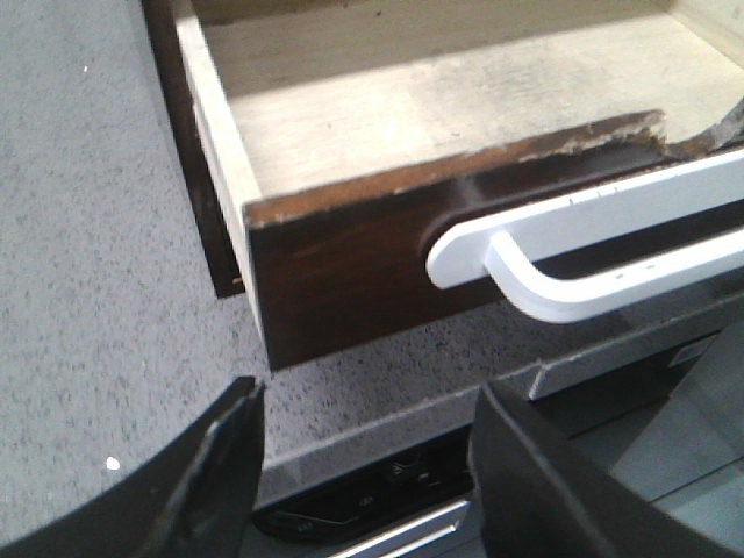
**Question:** For the pale wooden board at column 373, row 86, give the up-or-down offset from the gripper's boresight in the wrist image.
**Answer:** up: 4.8 cm

**Question:** Along the gripper's pointing direction, how far is the fingertip plane from the drawer at column 357, row 127?
**Answer:** 20.6 cm

**Question:** The white handle at column 500, row 244, left of the hand or right of it?
**Answer:** right

**Question:** What lateral correction lines the TCP up with the pale wooden board at column 373, row 86?
**Answer:** right: 0.4 cm

**Question:** How much lateral travel brings the tool tip in line with the drawer at column 357, row 127?
**Answer:** left: 0.5 cm

**Question:** Tell me how much farther the gripper must advance to line up with the pale wooden board at column 373, row 86.
**Answer:** 23.8 cm

**Question:** Which vertical adjustment, up or down in the camera picture, aims the jaws straight at the white handle at column 500, row 244?
**Answer:** up

